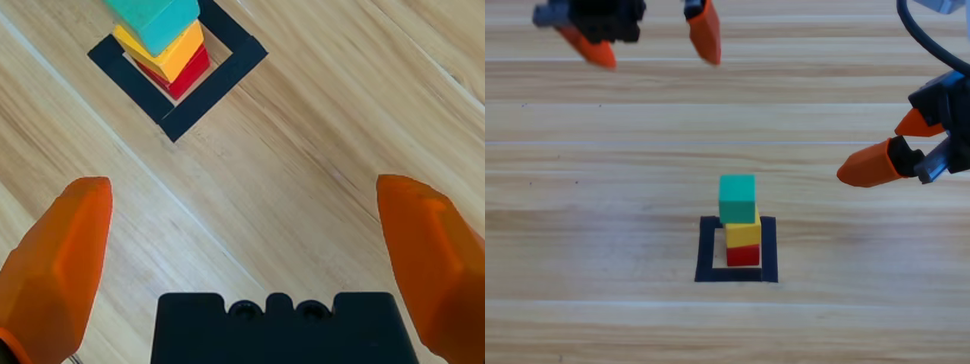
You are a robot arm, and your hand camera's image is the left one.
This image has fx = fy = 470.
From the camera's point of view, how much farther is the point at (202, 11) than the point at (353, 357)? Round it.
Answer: 29 cm
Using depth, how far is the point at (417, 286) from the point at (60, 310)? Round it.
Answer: 9 cm
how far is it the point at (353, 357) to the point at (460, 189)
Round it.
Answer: 32 cm
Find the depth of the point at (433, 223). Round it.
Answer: 12 cm
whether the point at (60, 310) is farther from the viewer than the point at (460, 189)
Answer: no
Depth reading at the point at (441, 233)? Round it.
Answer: 11 cm
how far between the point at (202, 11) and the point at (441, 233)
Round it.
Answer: 31 cm
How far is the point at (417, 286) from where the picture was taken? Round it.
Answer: 12 cm
